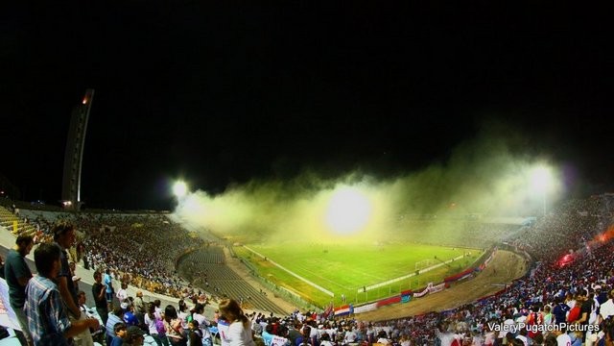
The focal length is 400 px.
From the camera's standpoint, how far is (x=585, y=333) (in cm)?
816

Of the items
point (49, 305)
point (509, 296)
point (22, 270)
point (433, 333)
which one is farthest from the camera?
point (509, 296)

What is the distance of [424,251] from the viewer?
5856 centimetres

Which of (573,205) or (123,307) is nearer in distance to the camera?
(123,307)

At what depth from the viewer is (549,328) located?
9.39 meters

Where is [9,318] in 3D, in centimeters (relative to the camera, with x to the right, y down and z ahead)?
(-391, 191, 525)

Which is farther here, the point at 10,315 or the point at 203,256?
the point at 203,256

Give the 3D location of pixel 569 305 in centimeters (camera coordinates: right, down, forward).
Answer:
(632, 318, 964)

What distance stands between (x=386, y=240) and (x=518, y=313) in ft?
202

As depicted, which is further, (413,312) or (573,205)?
(573,205)

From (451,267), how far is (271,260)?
21.9 meters

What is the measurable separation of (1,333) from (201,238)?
192 feet

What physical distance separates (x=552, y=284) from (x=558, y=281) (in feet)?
3.99

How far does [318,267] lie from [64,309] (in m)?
44.9

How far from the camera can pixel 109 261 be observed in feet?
79.4

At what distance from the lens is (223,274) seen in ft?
133

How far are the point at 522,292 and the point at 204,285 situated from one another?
78.9ft

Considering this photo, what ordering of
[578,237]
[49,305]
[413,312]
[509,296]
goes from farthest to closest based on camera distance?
1. [578,237]
2. [413,312]
3. [509,296]
4. [49,305]

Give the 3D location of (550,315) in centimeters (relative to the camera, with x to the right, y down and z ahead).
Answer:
(590, 345, 970)

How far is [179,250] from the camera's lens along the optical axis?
47938mm

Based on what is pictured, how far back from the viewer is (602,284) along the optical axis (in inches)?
497

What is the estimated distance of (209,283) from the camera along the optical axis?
35750mm

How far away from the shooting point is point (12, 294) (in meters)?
3.86
